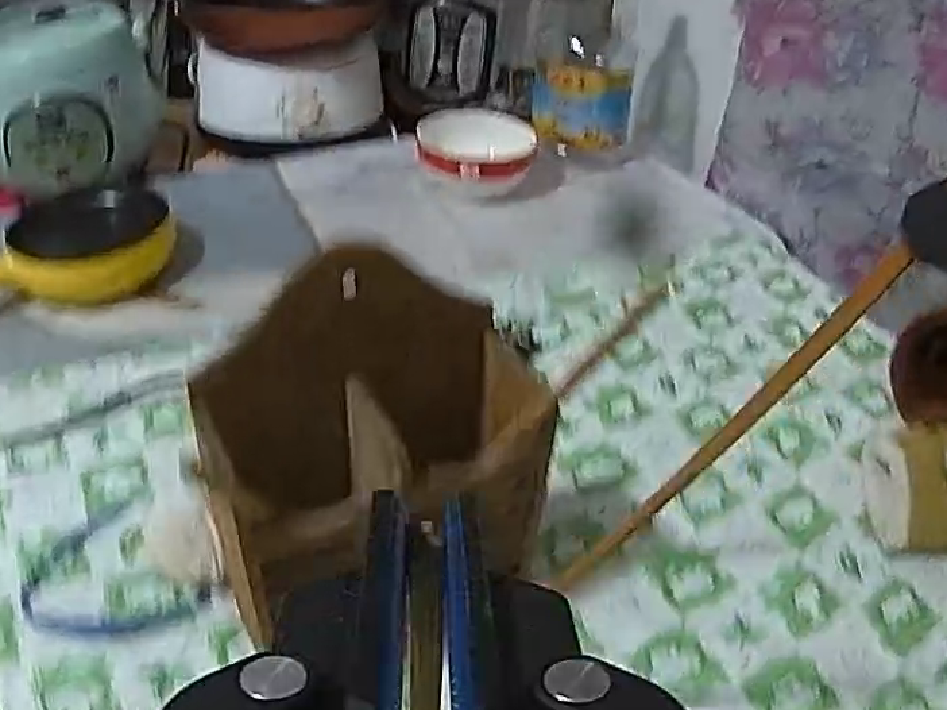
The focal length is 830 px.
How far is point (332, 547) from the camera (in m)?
0.326
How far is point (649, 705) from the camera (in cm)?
7.2
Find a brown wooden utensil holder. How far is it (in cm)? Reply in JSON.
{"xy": [375, 424], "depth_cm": 34.2}
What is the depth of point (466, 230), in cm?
76.2
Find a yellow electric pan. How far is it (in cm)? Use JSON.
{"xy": [78, 249], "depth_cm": 63.5}
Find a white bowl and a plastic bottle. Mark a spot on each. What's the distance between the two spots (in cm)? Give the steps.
White bowl: at (476, 154), depth ≈ 78.8 cm
Plastic bottle: at (578, 53), depth ≈ 83.8 cm
Offset in the image plane ≈ 16.5 cm
Depth offset = 83.8 − 78.8 = 5.0 cm
Straight-line distance = √(offset in the image plane² + depth offset²) = √(16.5² + 5.0²) = 17.2 cm
